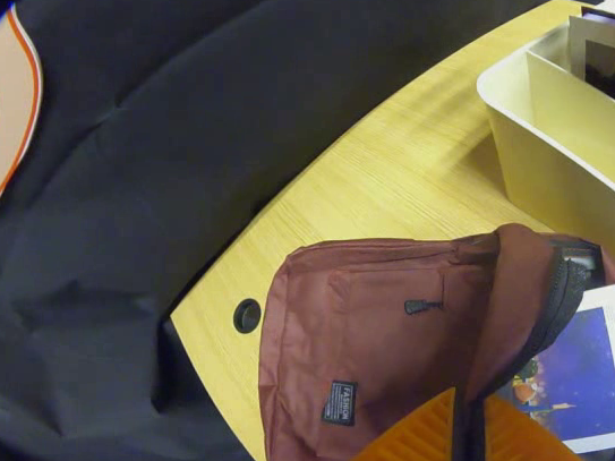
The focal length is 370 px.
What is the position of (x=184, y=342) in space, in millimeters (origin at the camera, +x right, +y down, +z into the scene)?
(-214, 189, 539)

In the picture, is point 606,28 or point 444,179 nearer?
point 606,28

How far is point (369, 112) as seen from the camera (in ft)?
1.882

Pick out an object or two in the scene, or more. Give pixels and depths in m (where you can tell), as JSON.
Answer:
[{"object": "wooden table", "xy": [413, 165], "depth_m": 0.473}, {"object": "blue-covered book", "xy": [588, 369]}, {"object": "white bookshelf", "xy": [582, 165], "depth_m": 0.209}, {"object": "maroon schoolbag", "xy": [369, 347], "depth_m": 0.323}]

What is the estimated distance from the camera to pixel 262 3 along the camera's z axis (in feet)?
0.932

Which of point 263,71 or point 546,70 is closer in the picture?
point 546,70

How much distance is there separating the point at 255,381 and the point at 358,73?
1.551 feet

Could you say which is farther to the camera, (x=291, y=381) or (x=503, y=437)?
(x=291, y=381)

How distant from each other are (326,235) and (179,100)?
0.896ft

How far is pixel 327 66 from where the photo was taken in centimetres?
40.0

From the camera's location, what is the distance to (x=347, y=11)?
338 mm

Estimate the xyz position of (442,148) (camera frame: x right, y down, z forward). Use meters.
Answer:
(0.179, -0.131, 0.464)

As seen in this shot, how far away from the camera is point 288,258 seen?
38.0cm

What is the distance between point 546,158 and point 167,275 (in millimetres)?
502

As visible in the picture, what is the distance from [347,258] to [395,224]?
122 millimetres

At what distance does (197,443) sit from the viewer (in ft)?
1.572

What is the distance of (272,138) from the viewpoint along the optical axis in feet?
1.464

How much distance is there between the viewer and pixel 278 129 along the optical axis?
43.9 centimetres
